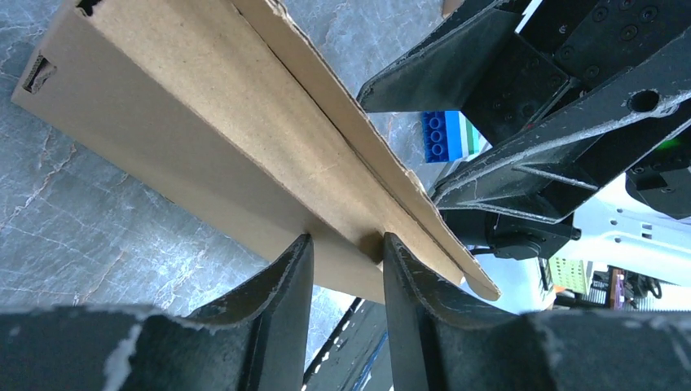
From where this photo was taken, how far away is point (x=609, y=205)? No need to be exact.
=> 14 inches
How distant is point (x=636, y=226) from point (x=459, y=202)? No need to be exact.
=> 12 inches
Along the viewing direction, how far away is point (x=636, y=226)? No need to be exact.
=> 14 inches
